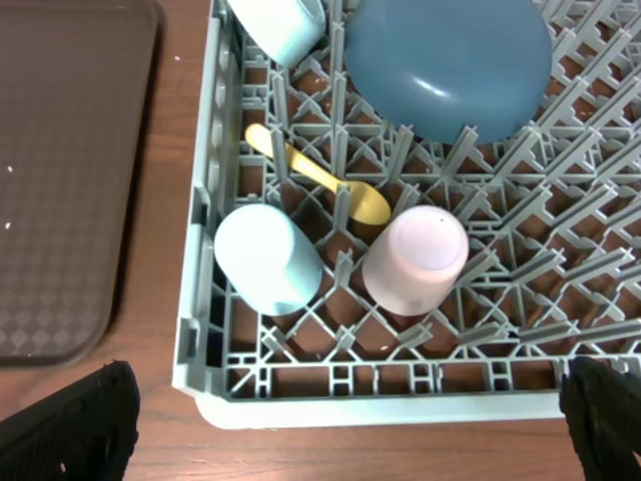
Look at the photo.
<question>What's the camera depth reading for the spot at (90, 352) (mm)?</question>
<answer>376 mm.</answer>
<question>Tell me the distance between the spot at (522, 70) and the spot at (90, 360). Use mm.</question>
<answer>442 mm.</answer>
<question>Kindly provide the distance between the spot at (283, 187) and the spot at (164, 401). Use mm.</question>
<answer>212 mm.</answer>
<question>How far away does the spot at (90, 360) sit from the point where this was shot (mm)?</question>
<answer>375 mm.</answer>
<question>Tell me whether the spot at (326, 408) is closer to the camera than the spot at (283, 187).</question>
<answer>Yep.</answer>
<question>How far do you reckon the spot at (82, 154) is from the spot at (90, 352) (mm)?</question>
<answer>194 mm.</answer>
